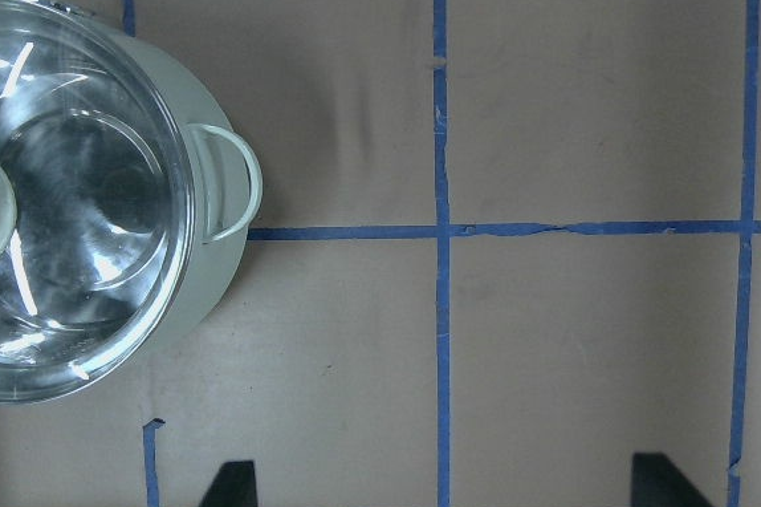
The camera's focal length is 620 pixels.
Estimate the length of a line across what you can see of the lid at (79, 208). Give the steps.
Physical span ≈ 21.6 cm
Opposite edges: (79, 17), (79, 386)
Apparent span = 386 - 17 = 369 px
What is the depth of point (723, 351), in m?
0.486
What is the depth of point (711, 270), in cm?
48.0
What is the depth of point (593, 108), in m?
0.470
